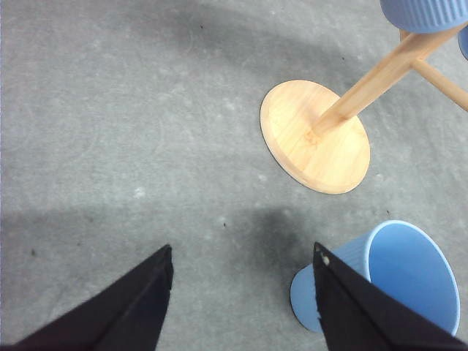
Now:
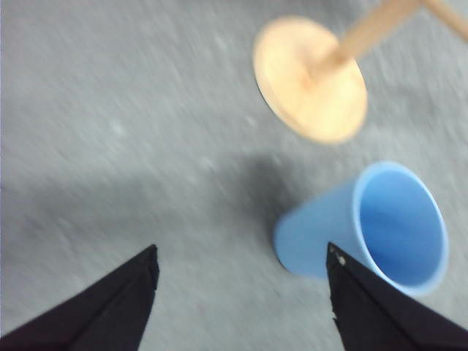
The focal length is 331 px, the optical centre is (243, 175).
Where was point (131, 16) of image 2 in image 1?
[150, 88]
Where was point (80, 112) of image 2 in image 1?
[104, 178]
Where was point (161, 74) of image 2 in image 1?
[177, 138]
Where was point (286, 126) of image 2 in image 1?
[295, 180]
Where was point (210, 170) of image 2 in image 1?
[225, 226]
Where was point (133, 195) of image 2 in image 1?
hidden
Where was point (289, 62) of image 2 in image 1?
[294, 120]
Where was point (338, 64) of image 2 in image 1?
[340, 119]
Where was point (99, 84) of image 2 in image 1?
[122, 151]
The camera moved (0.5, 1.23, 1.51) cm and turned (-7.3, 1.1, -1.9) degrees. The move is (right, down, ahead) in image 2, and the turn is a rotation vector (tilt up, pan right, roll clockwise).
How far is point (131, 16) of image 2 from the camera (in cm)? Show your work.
Match in image 1: (150, 88)
Lens distortion: small
With the camera's turn undone = (150, 88) rotated by (7.3, -1.1, 1.9) degrees = (143, 37)
Parallax in y = 37 − 16 = 21 px
Pixels from centre = 37 − 175 = -138 px
Depth = (focal length × move down − pixels from centre × move ahead) / parallax = (331 × 1.23 − (-138) × 1.51) / 21 = (407.13 − (-208.38)) / 21 = 615.51 / 21 = 29.3 cm
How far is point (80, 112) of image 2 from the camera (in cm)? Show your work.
Match in image 1: (104, 178)
Lens distortion: small
With the camera's turn undone = (104, 178) rotated by (7.3, -1.1, 1.9) degrees = (96, 131)
Parallax in y = 131 − 112 = 19 px
Pixels from centre = 131 − 175 = -44 px
Depth = (focal length × move down − pixels from centre × move ahead) / parallax = (331 × 1.23 − (-44) × 1.51) / 19 = (407.13 − (-66.44)) / 19 = 473.57 / 19 = 24.9 cm
